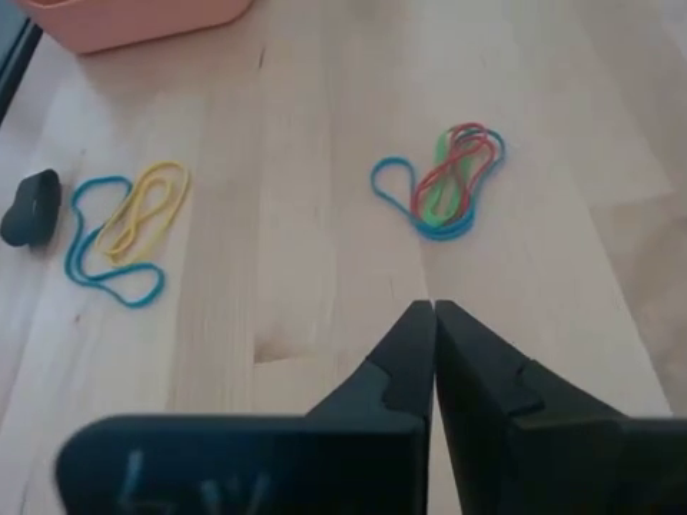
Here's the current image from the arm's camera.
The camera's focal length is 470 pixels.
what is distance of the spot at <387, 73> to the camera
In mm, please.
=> The spot at <387, 73> sits about 335 mm away.
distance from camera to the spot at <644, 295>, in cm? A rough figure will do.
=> Depth: 21 cm.
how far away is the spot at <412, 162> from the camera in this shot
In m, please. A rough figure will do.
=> That's 0.29 m.
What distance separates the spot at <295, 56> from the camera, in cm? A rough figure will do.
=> Roughly 37 cm from the viewpoint.
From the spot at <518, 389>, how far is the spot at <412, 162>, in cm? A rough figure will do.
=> I'd say 24 cm.
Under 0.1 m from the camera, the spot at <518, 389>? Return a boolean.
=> true
